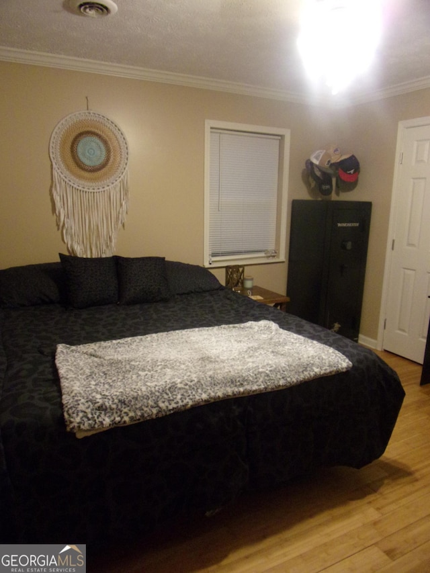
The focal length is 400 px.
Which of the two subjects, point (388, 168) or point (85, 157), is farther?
point (388, 168)

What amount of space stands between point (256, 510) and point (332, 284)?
234 centimetres

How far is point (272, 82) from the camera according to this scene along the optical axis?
3342 mm

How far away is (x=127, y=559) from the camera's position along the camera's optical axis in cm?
154

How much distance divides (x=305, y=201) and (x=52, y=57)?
2354 millimetres

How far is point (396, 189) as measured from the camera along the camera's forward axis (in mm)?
3523

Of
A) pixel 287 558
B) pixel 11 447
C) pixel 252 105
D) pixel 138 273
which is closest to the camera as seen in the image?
pixel 11 447

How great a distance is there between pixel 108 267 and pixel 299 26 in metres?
1.91

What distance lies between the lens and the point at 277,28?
2.25m

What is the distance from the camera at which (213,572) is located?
59.1 inches

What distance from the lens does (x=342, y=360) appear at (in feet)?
5.96

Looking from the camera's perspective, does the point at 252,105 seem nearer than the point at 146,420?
No

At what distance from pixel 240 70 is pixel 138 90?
81 centimetres

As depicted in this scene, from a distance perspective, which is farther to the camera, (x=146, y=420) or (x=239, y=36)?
(x=239, y=36)

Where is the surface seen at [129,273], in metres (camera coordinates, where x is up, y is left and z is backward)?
(0.10, 0.61, -2.82)

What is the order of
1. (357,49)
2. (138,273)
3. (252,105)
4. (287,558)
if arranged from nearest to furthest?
(287,558)
(357,49)
(138,273)
(252,105)

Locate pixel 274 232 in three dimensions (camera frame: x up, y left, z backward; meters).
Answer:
(0.54, -0.59, -3.95)

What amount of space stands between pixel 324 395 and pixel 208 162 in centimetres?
239

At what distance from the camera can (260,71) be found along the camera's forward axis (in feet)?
9.96

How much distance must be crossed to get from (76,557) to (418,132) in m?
3.65

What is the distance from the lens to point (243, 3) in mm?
1968

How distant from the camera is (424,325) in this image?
340 cm

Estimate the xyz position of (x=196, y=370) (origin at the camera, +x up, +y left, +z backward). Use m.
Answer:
(-0.35, 0.08, -1.64)
